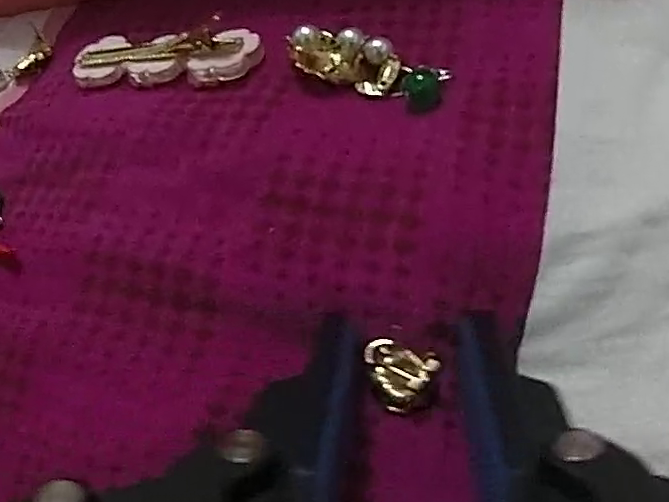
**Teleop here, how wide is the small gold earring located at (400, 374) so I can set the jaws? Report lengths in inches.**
About 0.5 inches.

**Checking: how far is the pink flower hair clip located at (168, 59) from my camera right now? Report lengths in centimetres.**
About 16.1 centimetres.

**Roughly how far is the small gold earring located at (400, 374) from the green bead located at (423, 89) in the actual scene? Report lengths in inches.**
About 2.7 inches.

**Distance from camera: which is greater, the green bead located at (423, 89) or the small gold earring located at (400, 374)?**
The green bead.

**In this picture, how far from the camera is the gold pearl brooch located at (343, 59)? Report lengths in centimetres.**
About 15.2 centimetres.

